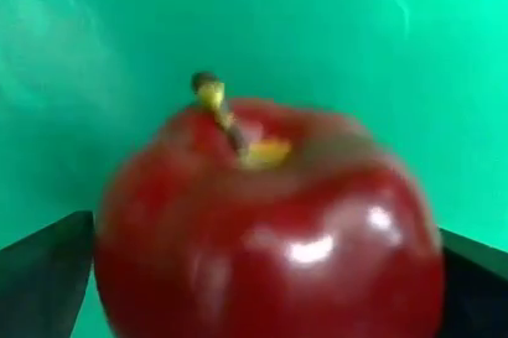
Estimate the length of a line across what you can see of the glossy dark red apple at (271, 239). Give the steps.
True size ~ 6.5 cm
Opposite edges: (97, 239), (435, 239)
Size in the image = 435 - 97 = 338 px
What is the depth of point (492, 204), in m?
0.13
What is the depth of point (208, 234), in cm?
6.7
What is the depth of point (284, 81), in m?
0.12
